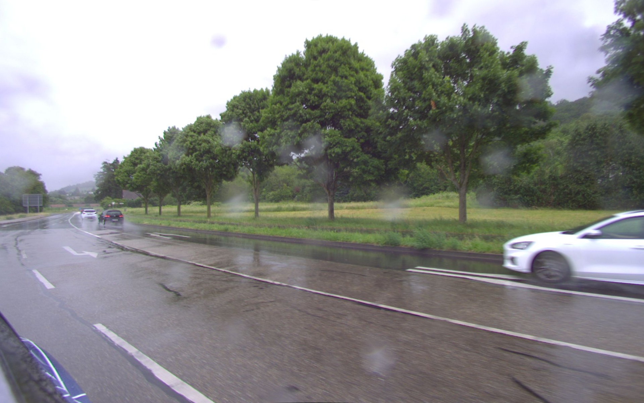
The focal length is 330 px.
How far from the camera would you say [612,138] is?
1421 inches

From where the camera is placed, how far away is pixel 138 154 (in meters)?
57.3

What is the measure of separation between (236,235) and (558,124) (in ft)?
57.0

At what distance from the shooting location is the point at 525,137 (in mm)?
16590

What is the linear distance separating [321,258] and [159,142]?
37763 mm

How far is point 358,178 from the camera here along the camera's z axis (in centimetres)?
2214

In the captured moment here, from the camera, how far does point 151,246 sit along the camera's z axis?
567 inches

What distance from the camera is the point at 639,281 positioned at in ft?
19.0

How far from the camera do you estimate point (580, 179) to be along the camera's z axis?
122ft

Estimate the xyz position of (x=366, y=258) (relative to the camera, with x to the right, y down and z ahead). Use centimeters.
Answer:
(196, 224, 1342)

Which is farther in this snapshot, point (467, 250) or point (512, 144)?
point (512, 144)

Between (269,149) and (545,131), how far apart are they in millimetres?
16053

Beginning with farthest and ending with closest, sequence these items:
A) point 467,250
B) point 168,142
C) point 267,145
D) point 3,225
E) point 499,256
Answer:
1. point 168,142
2. point 3,225
3. point 267,145
4. point 467,250
5. point 499,256

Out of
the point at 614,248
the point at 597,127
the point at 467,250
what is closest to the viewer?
the point at 614,248

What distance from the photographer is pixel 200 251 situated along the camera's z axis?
12366 millimetres

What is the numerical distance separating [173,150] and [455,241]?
40894 mm

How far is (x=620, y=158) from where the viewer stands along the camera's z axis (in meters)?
35.5

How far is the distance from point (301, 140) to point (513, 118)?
38.0 ft

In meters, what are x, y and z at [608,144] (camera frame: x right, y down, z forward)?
(31.78, -5.90, 36.45)

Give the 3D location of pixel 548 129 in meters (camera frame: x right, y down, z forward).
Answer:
(10.94, -3.24, 15.80)

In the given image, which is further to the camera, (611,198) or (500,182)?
(500,182)

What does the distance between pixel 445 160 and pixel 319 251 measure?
1121 cm
